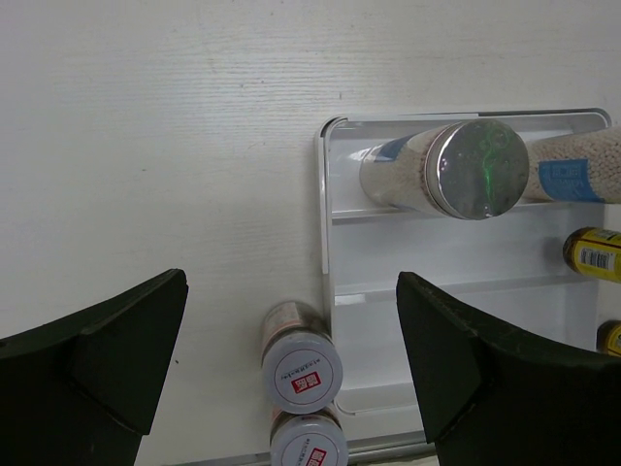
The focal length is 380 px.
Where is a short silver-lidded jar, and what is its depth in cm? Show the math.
Position in the image: (464, 169)
Opposite edges: (444, 126), (444, 215)
Size in the image = 215 - 126 = 89 px
Physical size ≈ 5.1 cm
Distance from the camera = focal length * physical size / size in the image = 380 * 5.1 / 89 = 21.8 cm
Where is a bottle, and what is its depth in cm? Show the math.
Position in the image: (303, 368)
Opposite edges: (262, 358), (339, 358)
Size in the image = 339 - 262 = 77 px
Physical size ≈ 5.7 cm
Distance from the camera = focal length * physical size / size in the image = 380 * 5.7 / 77 = 28.1 cm
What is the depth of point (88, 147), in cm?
33.4
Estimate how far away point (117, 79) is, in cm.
32.9
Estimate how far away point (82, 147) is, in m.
0.333
